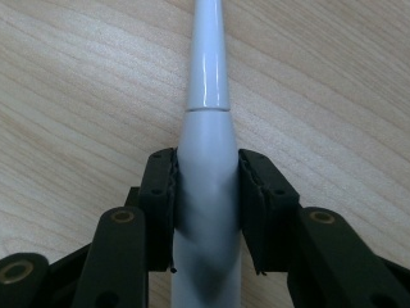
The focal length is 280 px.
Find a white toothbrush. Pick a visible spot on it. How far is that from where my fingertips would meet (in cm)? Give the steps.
Where the fingertips would meet: at (204, 169), depth ≈ 11.2 cm
White toothbrush: at (206, 128), depth ≈ 8.4 cm
Forward = object depth - fingertip depth = 8.4 - 11.2 = -2.8 cm
Right of the fingertips ≈ -0.2 cm
Down from the fingertips ≈ -1.4 cm
Straight-line distance = sqrt(forward^2 + right^2 + down^2) = sqrt((-2.8)^2 + (-0.2)^2 + (-1.4)^2) = 3.1 cm
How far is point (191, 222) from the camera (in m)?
0.083
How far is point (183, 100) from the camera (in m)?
0.111
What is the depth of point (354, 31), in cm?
10.9
